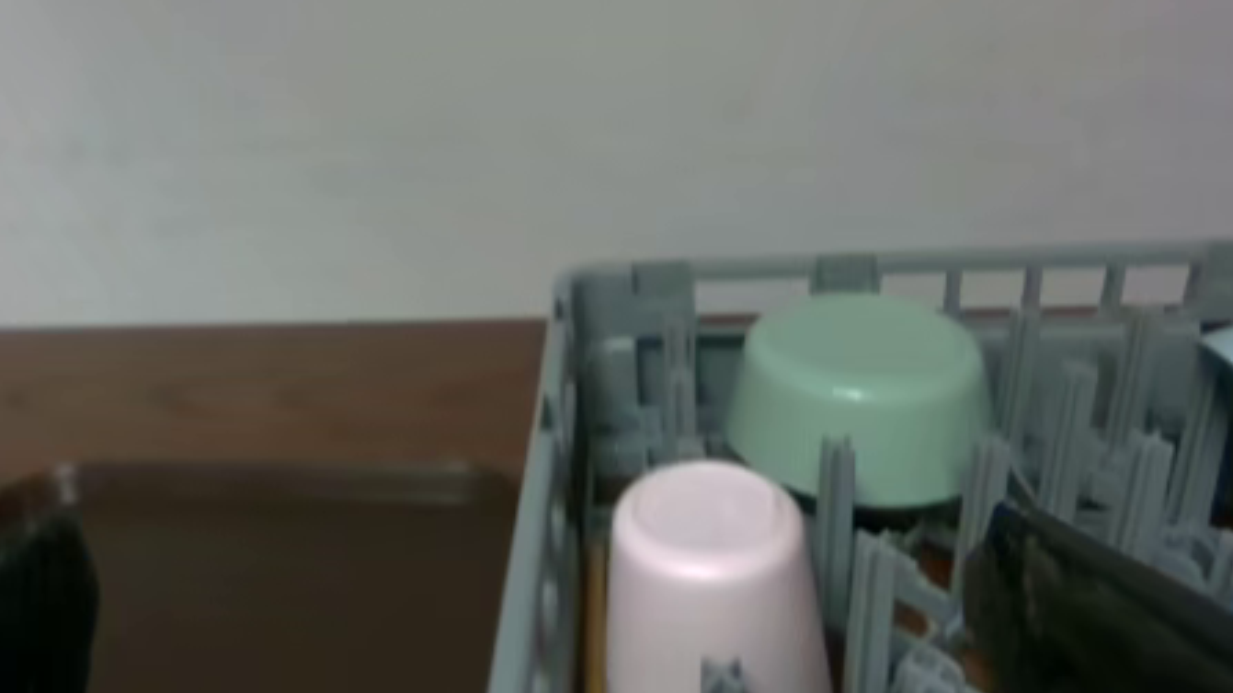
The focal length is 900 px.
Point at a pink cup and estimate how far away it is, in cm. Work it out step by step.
Location: (704, 592)
Opposite edges: (605, 610), (817, 610)
Apparent size = 817 - 605 = 212 px
Physical size ≈ 6.3 cm
Depth = focal length · physical size / apparent size = 900 · 6.3 / 212 = 26.7 cm
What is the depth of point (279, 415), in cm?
56.2
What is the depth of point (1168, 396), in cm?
44.3
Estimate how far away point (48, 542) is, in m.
0.088
